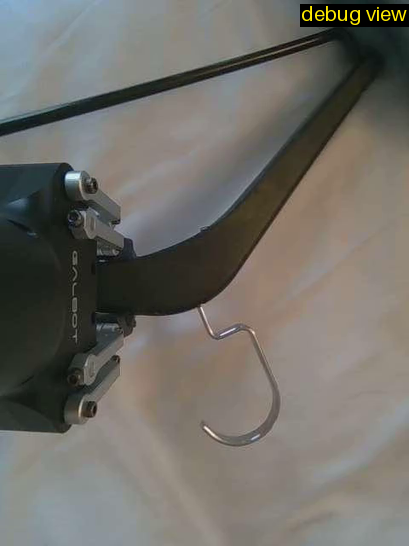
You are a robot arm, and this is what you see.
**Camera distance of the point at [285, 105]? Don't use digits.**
twenty-four centimetres

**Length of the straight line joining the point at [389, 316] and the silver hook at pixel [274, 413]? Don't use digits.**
twelve centimetres

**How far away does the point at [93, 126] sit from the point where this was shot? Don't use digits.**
twenty-three centimetres

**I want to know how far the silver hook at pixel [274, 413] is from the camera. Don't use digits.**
twenty-six centimetres

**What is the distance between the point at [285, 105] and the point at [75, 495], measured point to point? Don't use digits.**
thirty-two centimetres

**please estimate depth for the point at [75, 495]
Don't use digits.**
twenty-four centimetres

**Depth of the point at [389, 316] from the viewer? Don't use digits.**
twenty-seven centimetres

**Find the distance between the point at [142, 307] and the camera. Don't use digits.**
eighteen centimetres

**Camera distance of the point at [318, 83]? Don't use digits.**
twenty-four centimetres

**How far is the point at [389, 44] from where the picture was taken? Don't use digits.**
twenty-four centimetres

